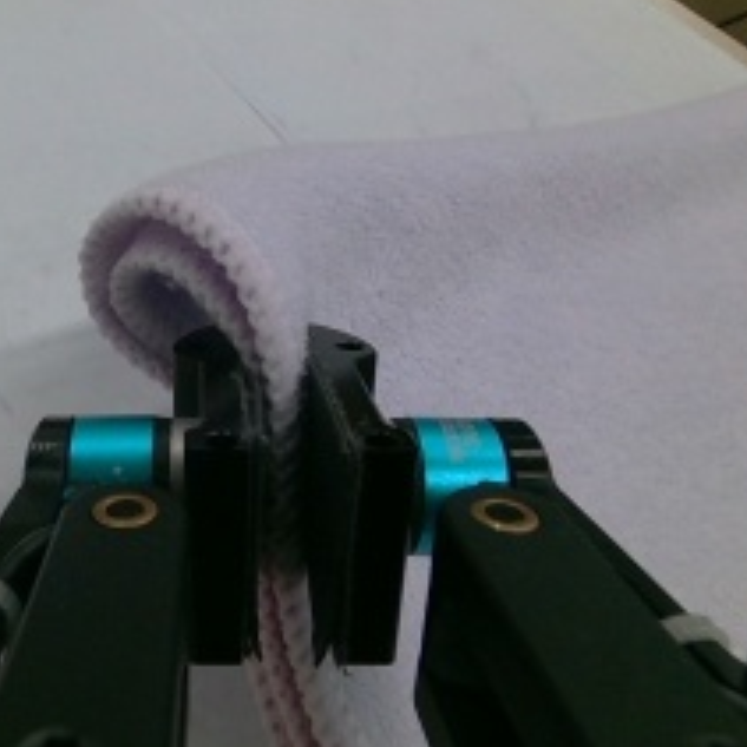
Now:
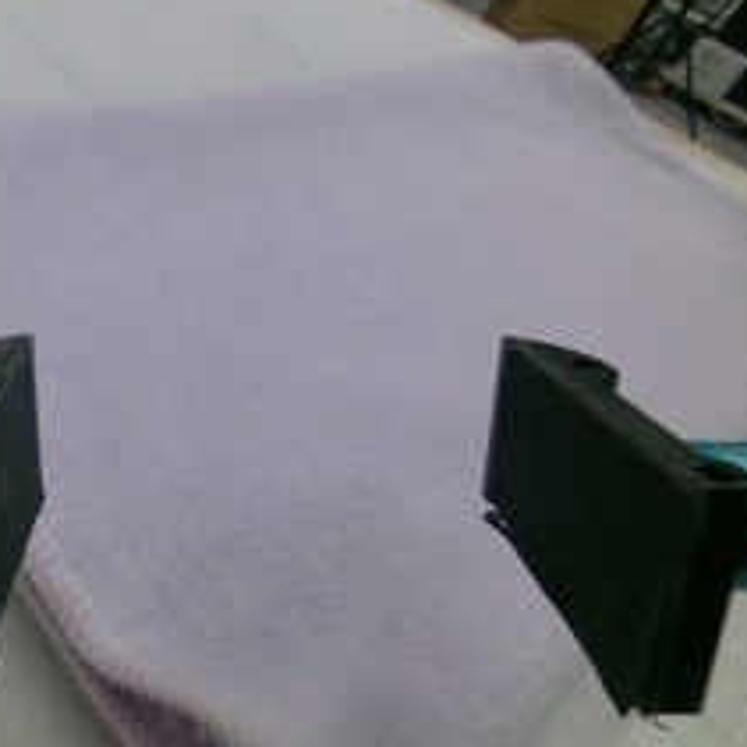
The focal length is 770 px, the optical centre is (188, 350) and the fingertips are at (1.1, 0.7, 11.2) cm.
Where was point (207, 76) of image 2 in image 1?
[436, 134]
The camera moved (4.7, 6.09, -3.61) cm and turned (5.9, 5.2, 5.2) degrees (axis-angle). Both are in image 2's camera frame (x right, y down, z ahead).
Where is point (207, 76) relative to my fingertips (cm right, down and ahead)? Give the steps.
Match in image 1: (436, 134)
Lens distortion: small
Corrected for the turn = (436, 134) rotated by (-5.9, -5.2, -5.2) degrees = (340, 204)
Shift in x = 340 − 207 = 133 px
Pixels from centre = 340 − 188 = 152 px
Depth = (focal length × move right − pixels from centre × move ahead) / shift = (770 × 4.7 − 152 × (-3.61)) / 133 = (3619 − (-548.72)) / 133 = 4167.72 / 133 = 31.3 cm
Right of the camera = (x − centre x) × depth / focal length = (207 − 188) × 31.3 / 770 = 0.8 cm
Down from the camera = (y − centre y) × depth / focal length = (76 − 350) × 31.3 / 770 = -11.1 cm
From the fingertips = (right, down, depth) − fingertips = (0.8, -11.1, 31.3) − (1.1, 0.7, 11.2) = (-0.3, -11.8, 20.1) cm
Between the fingers? no
